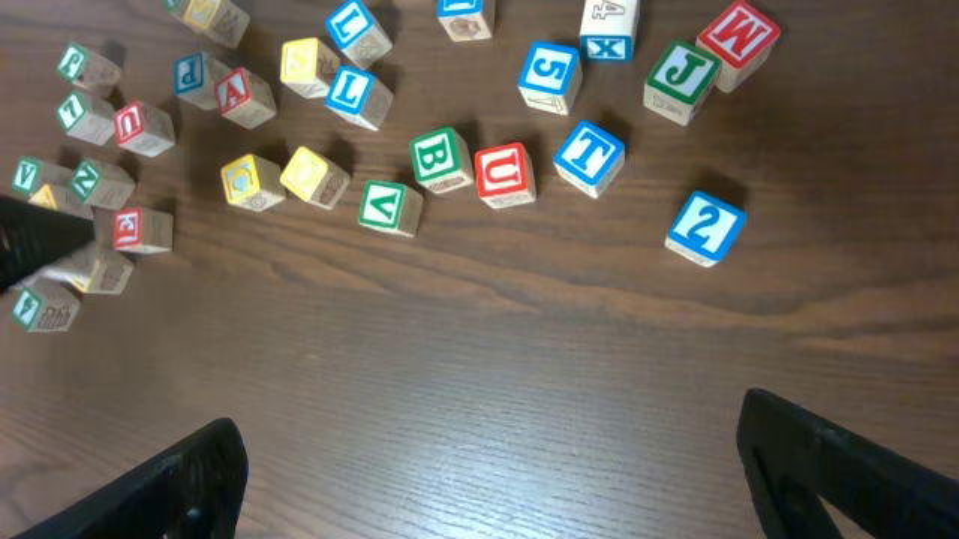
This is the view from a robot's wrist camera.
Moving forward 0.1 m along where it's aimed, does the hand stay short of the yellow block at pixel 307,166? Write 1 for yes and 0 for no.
1
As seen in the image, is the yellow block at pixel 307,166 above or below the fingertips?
above
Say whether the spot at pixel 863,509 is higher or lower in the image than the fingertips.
lower
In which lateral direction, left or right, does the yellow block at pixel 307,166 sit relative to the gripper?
left
